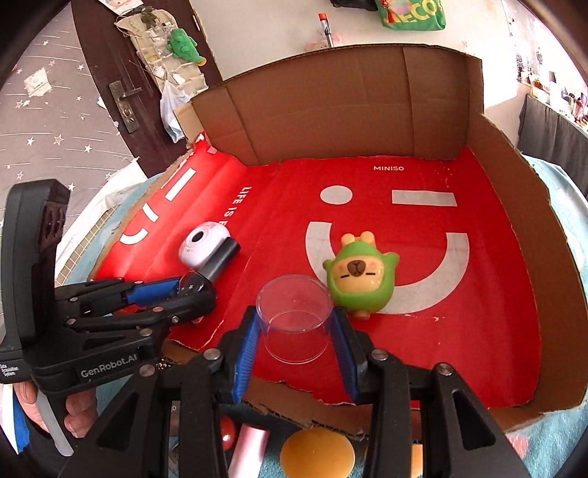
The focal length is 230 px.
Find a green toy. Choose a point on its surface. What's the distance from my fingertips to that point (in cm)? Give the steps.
Where the fingertips would meet: at (296, 317), depth ≈ 12.9 cm
Green toy: at (360, 276), depth ≈ 11.6 cm
Ahead = object depth - fingertip depth = 11.6 - 12.9 = -1.3 cm
Right of the fingertips ≈ 3.4 cm
Down from the fingertips ≈ -2.5 cm
Distance = √(ahead² + right² + down²) = √((-1.3)² + 3.4² + (-2.5)²) = 4.4 cm
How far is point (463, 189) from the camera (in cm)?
17.2
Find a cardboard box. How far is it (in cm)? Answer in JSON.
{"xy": [368, 100], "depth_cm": 19.1}
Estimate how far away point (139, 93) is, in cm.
59.8
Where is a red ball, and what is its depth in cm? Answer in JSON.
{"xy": [227, 427], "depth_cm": 9.7}
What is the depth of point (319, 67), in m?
0.176
